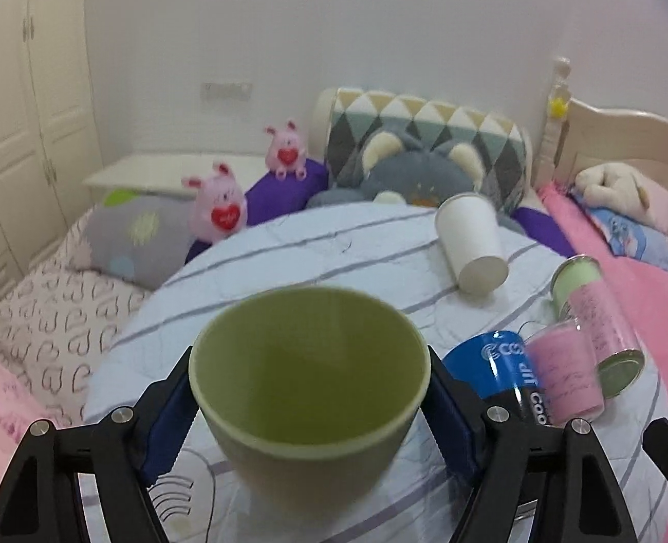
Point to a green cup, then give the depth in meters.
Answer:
[310,391], 0.128 meters

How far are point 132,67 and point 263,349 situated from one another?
5.556 ft

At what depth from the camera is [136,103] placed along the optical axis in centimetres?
120.2

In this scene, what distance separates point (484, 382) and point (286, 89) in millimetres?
1219

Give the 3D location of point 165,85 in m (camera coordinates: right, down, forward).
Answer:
(-0.766, -0.868, 1.127)

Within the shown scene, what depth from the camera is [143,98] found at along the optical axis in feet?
3.89

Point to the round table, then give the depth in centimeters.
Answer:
[315,246], 33.5 centimeters

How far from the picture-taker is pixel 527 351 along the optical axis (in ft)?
0.56

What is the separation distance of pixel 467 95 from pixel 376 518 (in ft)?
3.91

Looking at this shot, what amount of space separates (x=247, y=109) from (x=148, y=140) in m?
0.62

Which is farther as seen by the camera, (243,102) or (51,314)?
(243,102)

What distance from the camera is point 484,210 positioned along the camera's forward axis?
0.30 m

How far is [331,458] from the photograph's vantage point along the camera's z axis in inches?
2.53

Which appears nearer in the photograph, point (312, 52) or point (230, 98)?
point (312, 52)

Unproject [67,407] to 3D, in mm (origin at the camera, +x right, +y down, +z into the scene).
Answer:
(-627, 335, 502)

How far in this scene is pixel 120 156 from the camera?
1424 millimetres

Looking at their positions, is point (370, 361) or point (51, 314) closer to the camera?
point (370, 361)

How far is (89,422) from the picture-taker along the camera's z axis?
153 millimetres

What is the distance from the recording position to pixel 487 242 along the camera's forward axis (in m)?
0.27
